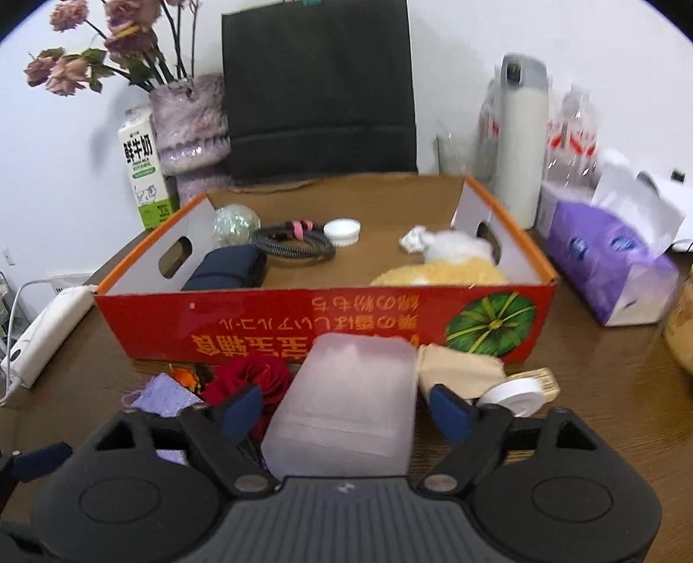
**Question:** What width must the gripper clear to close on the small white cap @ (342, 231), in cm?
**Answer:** Something like 4.0cm.

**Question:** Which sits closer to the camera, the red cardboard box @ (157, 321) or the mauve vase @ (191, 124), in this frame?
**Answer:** Closer: the red cardboard box

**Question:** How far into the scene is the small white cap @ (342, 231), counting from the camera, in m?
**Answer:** About 0.357m from the camera.

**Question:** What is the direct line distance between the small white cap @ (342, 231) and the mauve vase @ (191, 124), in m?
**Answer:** Close to 0.285m.

